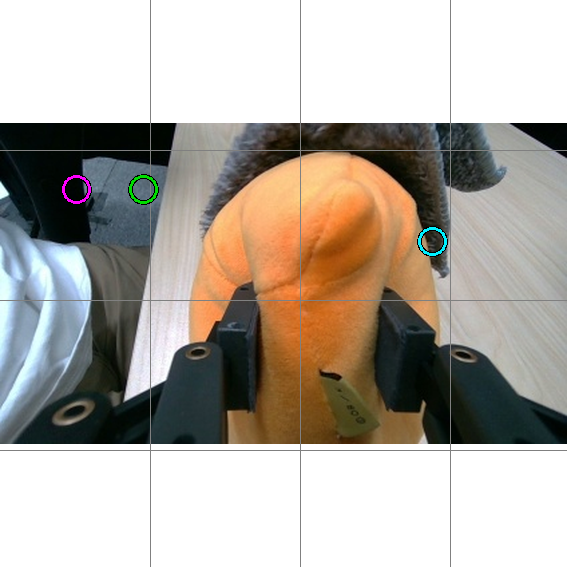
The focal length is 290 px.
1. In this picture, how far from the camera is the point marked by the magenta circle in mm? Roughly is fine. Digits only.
427
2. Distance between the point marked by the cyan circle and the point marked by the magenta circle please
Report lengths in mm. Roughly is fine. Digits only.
492
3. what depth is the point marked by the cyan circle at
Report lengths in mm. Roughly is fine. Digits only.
132
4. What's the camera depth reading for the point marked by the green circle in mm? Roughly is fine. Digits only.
1427
